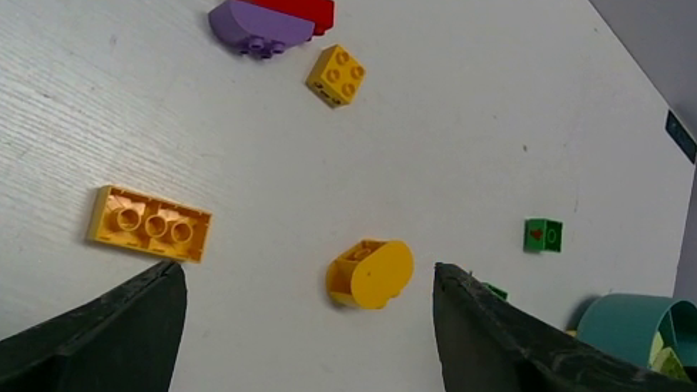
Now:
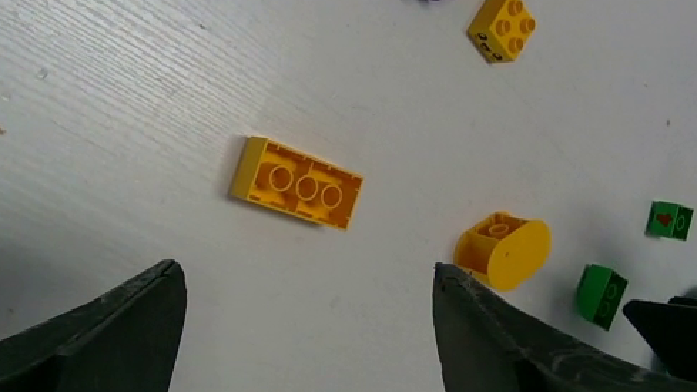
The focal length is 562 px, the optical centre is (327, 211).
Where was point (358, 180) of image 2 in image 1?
[206, 216]
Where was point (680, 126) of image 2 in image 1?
[537, 150]
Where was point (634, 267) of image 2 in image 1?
[518, 281]
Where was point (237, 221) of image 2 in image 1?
[97, 263]
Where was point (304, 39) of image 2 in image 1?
[146, 99]
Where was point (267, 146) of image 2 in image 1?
[111, 190]
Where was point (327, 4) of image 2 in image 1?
[165, 69]
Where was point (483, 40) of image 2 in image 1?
[320, 88]
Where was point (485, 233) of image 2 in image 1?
[351, 258]
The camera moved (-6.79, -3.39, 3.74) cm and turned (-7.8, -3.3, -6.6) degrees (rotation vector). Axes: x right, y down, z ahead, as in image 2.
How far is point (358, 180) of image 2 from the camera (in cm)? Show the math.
In image 1: (206, 216)
Lens distortion: small
Corrected for the turn = (206, 216) rotated by (7.8, 3.3, 6.6) degrees = (243, 127)
Shift in x = 243 - 358 = -115 px
Pixels from centre = 243 - 327 = -84 px
Depth = (focal length * move right - pixels from centre * move ahead) / shift = (562 * (-6.79) - (-84) * 3.74) / (-115) = (-3815.98 - (-314.16)) / (-115) = -3501.82 / (-115) = 30.5 cm
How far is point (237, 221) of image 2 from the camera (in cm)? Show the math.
In image 1: (97, 263)
Lens distortion: small
Corrected for the turn = (97, 263) rotated by (7.8, 3.3, 6.6) degrees = (134, 162)
Shift in x = 134 - 237 = -103 px
Pixels from centre = 134 - 327 = -193 px
Depth = (focal length * move right - pixels from centre * move ahead) / shift = (562 * (-6.79) - (-193) * 3.74) / (-103) = (-3815.98 - (-721.82)) / (-103) = -3094.16 / (-103) = 30.0 cm
